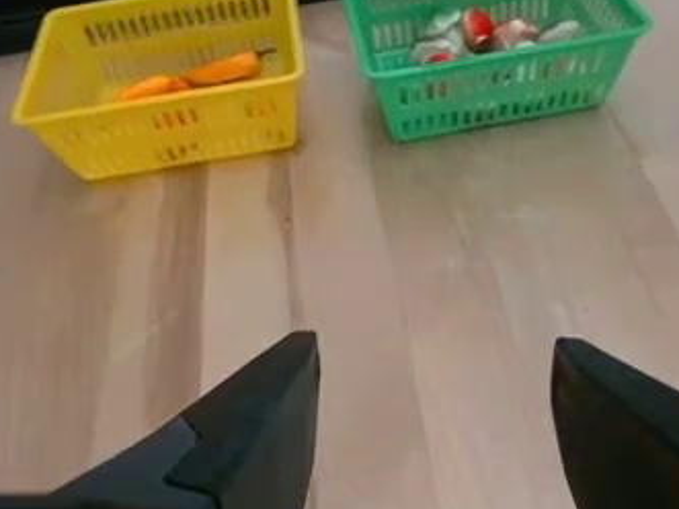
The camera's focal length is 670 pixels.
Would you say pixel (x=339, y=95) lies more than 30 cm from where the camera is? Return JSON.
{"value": true}

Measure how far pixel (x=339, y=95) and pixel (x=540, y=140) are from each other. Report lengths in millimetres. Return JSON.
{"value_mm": 128}

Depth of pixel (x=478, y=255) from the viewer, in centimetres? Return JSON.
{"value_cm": 32.3}

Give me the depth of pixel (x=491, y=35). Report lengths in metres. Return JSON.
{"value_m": 0.387}

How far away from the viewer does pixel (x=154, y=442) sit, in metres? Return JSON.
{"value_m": 0.070}

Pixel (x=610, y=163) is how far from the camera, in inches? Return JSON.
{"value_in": 13.7}

